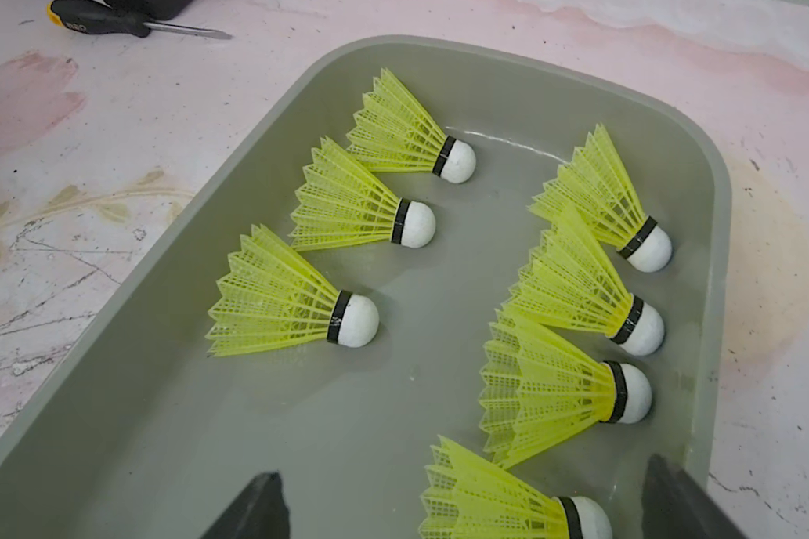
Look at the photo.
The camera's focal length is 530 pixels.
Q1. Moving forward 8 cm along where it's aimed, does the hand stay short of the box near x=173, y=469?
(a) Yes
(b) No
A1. a

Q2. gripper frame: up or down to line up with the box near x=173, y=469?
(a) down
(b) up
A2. a

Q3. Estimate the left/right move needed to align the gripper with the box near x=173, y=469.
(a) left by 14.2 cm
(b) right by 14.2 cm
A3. a

